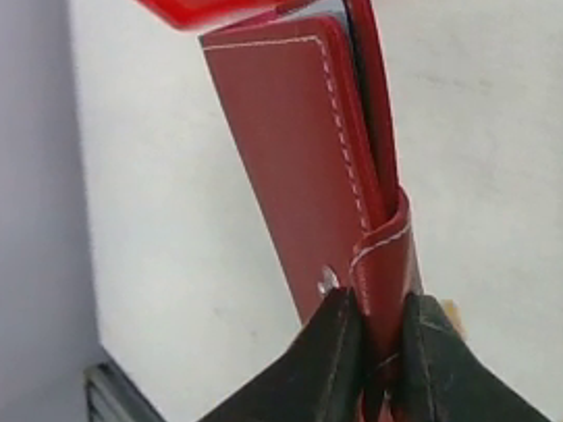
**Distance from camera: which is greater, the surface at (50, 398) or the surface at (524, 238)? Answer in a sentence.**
Of the surface at (50, 398) and the surface at (524, 238), the one farther from the camera is the surface at (50, 398).

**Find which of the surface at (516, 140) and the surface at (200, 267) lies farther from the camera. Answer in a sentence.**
Of the surface at (516, 140) and the surface at (200, 267), the more remote from the camera is the surface at (200, 267).

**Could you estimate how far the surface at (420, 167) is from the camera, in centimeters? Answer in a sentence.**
From the viewpoint of this photo, the surface at (420, 167) is 32.5 cm away.

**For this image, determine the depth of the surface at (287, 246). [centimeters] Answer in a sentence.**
The range from the camera to the surface at (287, 246) is 18.3 cm.

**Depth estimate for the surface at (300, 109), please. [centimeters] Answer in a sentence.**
The surface at (300, 109) is at a depth of 14.5 cm.

